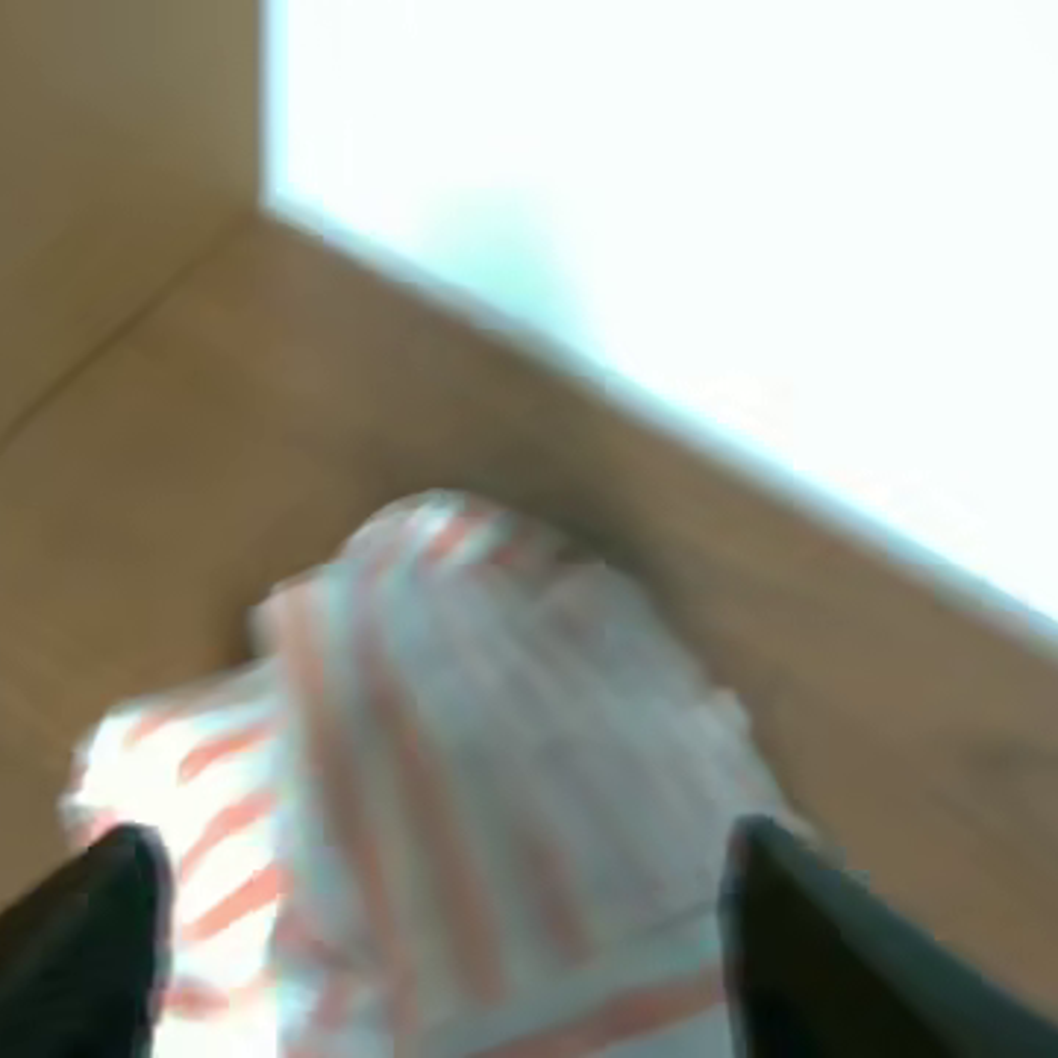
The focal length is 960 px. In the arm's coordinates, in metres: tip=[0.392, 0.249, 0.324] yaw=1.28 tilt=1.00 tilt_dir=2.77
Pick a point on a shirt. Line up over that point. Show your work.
Shirt: at (448, 706)
Going straight down, the gripper lands at: (313, 1040)
Offset right in the image ≈ 0.045 m
Offset up in the image ≈ 0.120 m
Image right, in the arm's axes = (cos(yaw), sin(yaw)) = (cos(1.28), sin(1.28)) = (0.287, 0.958)
Image up, in the arm's axes = (-sin(yaw), cos(yaw)) = (-0.958, 0.287)
Move = offset right × image right + offset up × image up = 0.045 × (0.287, 0.958) + 0.120 × (-0.958, 0.287) = (-0.102, 0.078) m
Goal = tip + move = (0.392, 0.249) + (-0.102, 0.078) = (0.290, 0.327) m
Length of the move = √((-0.102)² + 0.078²) = 0.128 m
Lined up before moving (within 0.02 m)? 0.128 ≥ 0.02, so no
